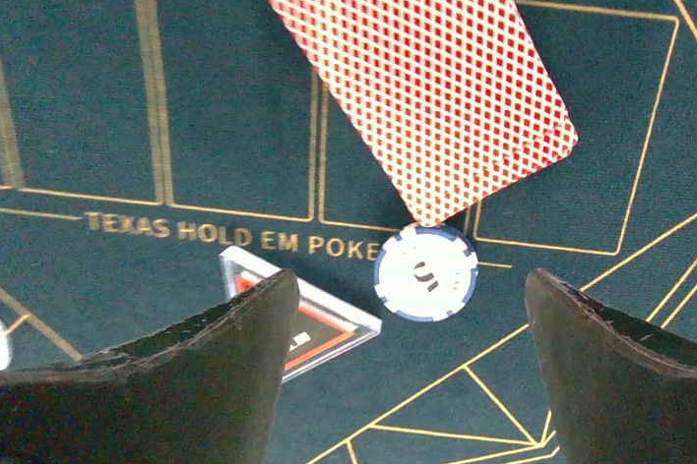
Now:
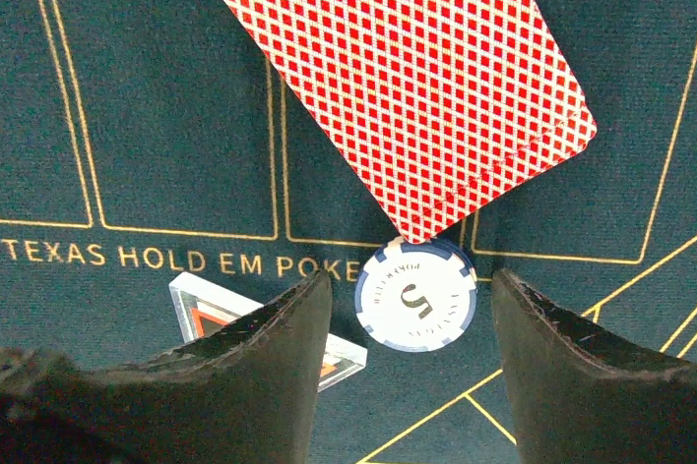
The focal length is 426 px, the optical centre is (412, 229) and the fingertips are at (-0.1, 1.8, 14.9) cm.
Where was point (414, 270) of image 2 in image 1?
[425, 249]
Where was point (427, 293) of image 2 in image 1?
[435, 270]
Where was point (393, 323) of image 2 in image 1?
[405, 294]
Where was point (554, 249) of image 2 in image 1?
[544, 239]
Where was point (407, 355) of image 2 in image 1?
[415, 324]
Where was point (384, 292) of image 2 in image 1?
[399, 267]
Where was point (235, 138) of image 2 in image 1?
[284, 136]
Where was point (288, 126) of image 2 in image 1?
[328, 127]
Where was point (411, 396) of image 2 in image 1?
[417, 365]
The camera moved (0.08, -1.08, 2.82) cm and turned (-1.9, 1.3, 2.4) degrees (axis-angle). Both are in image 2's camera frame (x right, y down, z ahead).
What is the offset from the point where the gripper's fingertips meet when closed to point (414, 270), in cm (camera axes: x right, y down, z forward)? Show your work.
Same point in image 1: (425, 249)
Lens distortion: small
Corrected for the turn = (425, 249) rotated by (1.9, -1.3, -2.4) degrees = (416, 234)
Parallax in y = 234 - 270 = -36 px
Pixels from centre = 234 - 229 = 5 px
Depth = (focal length × move down - pixels from centre × move ahead) / parallax = (426 × (-1.08) - 5 × 2.82) / (-36) = (-460.08 - 14.1) / (-36) = -474.18 / (-36) = 13.2 cm
Right of the camera = (x - centre x) × depth / focal length = (414 - 412) × 13.2 / 426 = 0.1 cm
Down from the camera = (y - centre y) × depth / focal length = (270 - 229) × 13.2 / 426 = 1.3 cm
Offset = (right, down, depth) - fingertips = (0.1, 1.3, 13.2) - (-0.1, 1.8, 14.9) = (0.2, -0.5, -1.7) cm
Between the fingers? maybe
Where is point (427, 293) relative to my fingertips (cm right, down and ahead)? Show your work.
Same point in image 1: (435, 270)
Lens distortion: small
Corrected for the turn = (435, 270) rotated by (1.9, -1.3, -2.4) degrees = (427, 255)
Parallax in y = 255 - 293 = -38 px
Pixels from centre = 255 - 229 = 26 px
Depth = (focal length × move down - pixels from centre × move ahead) / parallax = (426 × (-1.08) - 26 × 2.82) / (-38) = (-460.08 - 73.32) / (-38) = -533.4 / (-38) = 14.0 cm
Right of the camera = (x - centre x) × depth / focal length = (427 - 412) × 14.0 / 426 = 0.5 cm
Down from the camera = (y - centre y) × depth / focal length = (293 - 229) × 14.0 / 426 = 2.1 cm
Offset = (right, down, depth) - fingertips = (0.5, 2.1, 14.0) - (-0.1, 1.8, 14.9) = (0.6, 0.3, -0.9) cm
Between the fingers? yes
